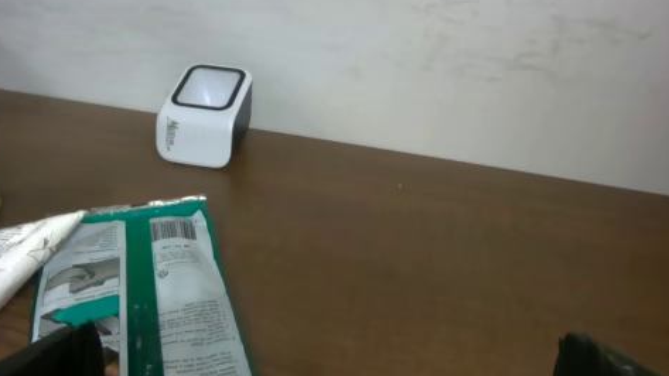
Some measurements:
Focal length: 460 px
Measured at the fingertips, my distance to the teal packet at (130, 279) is twenty-eight centimetres.
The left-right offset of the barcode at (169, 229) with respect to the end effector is thirteen centimetres to the left.
